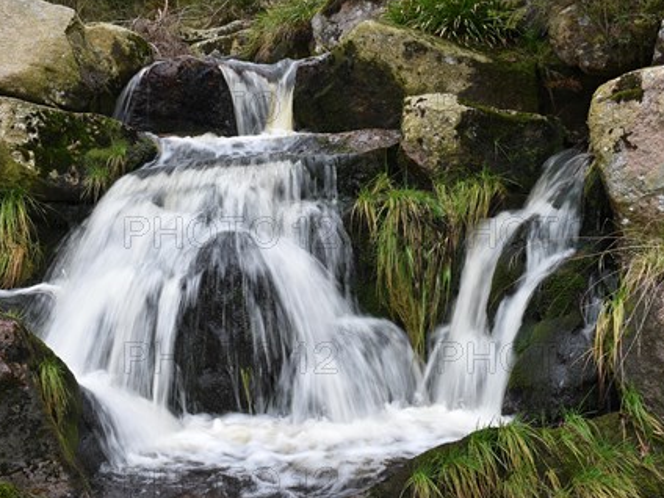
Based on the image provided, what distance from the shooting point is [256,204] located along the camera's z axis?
6781 millimetres

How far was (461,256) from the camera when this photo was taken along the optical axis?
20.1ft

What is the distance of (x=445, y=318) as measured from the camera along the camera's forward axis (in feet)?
19.5

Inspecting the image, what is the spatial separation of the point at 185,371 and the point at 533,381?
7.36 feet

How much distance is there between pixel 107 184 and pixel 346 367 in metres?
3.04

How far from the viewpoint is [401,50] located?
824cm

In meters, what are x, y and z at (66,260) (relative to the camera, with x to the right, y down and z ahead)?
(-2.22, 0.10, 6.83)

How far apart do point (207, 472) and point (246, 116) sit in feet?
17.6

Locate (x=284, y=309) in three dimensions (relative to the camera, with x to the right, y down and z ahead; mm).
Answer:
(-334, 421, 5781)

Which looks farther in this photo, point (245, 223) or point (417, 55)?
point (417, 55)

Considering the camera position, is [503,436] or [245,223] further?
[245,223]

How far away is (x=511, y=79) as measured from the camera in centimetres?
805

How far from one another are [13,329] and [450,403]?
2799 mm

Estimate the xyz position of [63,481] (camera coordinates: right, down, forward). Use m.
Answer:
(-1.41, 1.22, 4.25)

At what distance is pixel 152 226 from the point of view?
22.2 feet

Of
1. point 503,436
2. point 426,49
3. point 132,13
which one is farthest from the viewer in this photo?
point 132,13

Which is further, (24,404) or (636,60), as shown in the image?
(636,60)

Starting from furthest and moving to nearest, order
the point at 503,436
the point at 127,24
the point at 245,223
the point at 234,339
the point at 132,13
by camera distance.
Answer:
the point at 132,13
the point at 127,24
the point at 245,223
the point at 234,339
the point at 503,436

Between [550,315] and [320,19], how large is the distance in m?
6.55

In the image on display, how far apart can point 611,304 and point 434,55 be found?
158 inches

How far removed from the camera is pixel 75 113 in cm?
752

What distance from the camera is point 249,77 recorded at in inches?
371

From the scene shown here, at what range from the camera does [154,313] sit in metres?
5.78
